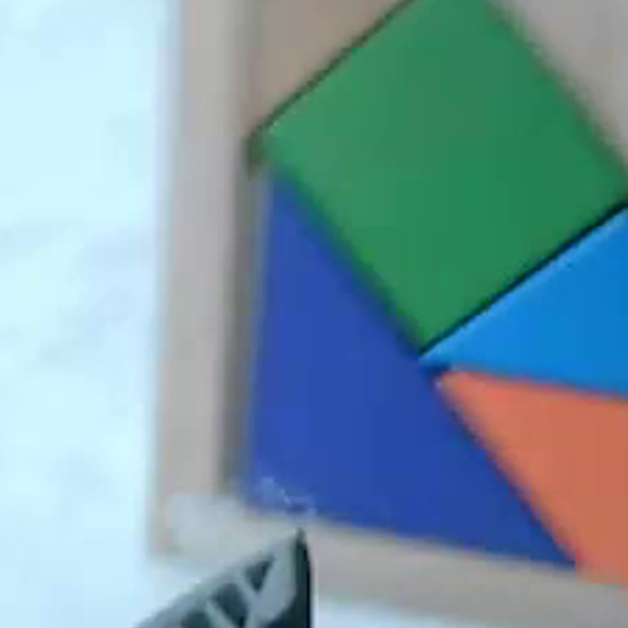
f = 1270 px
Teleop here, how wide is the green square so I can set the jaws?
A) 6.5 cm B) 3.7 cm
B

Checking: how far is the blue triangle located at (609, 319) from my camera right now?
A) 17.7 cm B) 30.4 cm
A

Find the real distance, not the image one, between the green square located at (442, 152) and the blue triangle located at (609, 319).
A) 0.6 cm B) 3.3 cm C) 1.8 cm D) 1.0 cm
B

